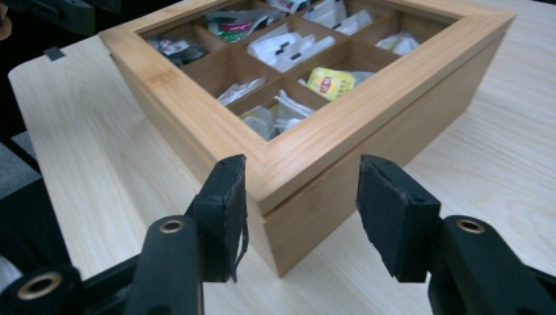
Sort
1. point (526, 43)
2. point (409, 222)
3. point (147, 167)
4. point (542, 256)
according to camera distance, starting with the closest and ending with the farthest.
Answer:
1. point (409, 222)
2. point (542, 256)
3. point (147, 167)
4. point (526, 43)

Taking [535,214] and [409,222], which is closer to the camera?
[409,222]

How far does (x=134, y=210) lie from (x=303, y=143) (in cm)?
16.8

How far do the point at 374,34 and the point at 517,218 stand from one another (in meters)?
0.17

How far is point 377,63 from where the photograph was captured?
214 millimetres

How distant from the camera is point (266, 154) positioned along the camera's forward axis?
0.423ft

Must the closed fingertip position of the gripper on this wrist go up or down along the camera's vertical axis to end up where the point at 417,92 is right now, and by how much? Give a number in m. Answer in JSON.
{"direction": "up", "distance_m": 0.043}

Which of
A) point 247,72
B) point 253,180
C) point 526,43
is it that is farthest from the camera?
point 526,43

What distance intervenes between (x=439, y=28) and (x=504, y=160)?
0.12m

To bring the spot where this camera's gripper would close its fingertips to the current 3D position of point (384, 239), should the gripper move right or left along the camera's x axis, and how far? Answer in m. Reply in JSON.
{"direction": "right", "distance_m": 0.021}

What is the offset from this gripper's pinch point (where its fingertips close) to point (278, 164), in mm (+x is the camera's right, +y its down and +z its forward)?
(-8, -3, 12)

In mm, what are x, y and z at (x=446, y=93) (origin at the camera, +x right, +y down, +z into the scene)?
(117, -44, 196)

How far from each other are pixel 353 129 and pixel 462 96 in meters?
0.15

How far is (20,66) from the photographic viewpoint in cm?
42.3

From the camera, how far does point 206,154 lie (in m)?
0.14

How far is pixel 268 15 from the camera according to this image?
261mm

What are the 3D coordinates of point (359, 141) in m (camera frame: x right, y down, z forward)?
(0.041, -0.008, 0.142)

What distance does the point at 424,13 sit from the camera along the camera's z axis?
0.24 meters

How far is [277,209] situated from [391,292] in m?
0.10

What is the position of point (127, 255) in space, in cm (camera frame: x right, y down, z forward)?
(-10.8, 7.1, 20.5)

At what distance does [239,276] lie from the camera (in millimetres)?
186

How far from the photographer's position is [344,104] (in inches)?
5.82

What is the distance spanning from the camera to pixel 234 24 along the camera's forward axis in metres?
0.27

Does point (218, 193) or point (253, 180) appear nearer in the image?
point (218, 193)

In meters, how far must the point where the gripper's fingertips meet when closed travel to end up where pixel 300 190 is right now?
0.02

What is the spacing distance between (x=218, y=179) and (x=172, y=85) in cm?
11.6

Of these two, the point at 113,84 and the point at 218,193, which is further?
the point at 113,84
